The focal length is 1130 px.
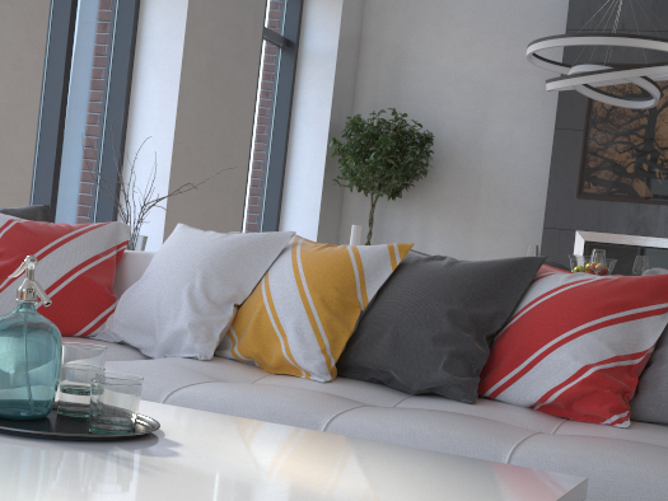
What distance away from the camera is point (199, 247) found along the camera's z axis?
3.40 metres

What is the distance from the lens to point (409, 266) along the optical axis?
10.5 feet

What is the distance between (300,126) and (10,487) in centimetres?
785

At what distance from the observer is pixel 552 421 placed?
2.80 metres

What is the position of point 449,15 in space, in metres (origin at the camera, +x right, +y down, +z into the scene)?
(0.92, -1.87, 9.10)

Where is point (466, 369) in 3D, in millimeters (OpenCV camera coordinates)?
(343, 309, 2929)

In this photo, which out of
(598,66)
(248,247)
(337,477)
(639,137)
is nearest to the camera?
(337,477)

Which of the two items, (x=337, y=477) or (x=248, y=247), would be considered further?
(x=248, y=247)

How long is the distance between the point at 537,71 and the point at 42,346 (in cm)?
746

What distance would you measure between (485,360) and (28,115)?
3375 mm

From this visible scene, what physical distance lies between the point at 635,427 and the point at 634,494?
56cm

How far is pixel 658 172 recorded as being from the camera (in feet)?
26.5

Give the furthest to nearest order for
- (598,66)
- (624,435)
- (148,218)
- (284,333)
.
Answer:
(148,218), (598,66), (284,333), (624,435)

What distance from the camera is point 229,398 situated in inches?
102

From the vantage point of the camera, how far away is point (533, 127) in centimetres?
879

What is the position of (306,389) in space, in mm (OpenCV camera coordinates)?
(-70, 346, 2785)

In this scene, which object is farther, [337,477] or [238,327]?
[238,327]

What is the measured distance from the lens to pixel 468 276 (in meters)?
3.07

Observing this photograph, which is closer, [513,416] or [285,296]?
[513,416]

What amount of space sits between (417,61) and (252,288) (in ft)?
20.2

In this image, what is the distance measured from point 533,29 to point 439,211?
1.58 meters

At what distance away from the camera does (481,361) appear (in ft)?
9.66

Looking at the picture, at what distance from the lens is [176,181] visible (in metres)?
6.90
